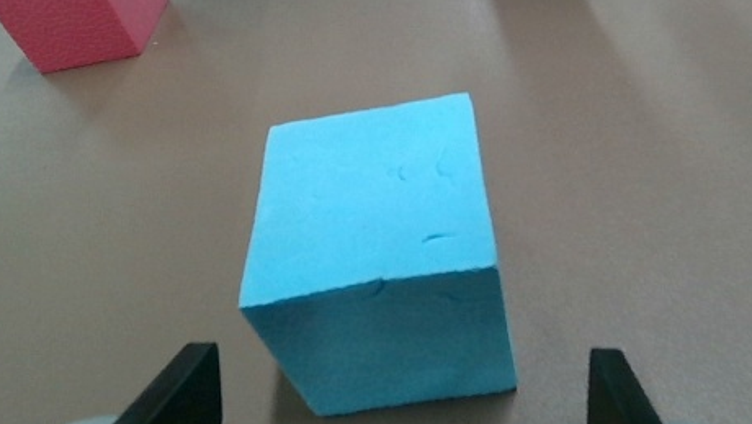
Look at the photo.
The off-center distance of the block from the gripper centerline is 0.7 centimeters left.
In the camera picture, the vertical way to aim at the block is up.
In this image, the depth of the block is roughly 14.7 centimeters.
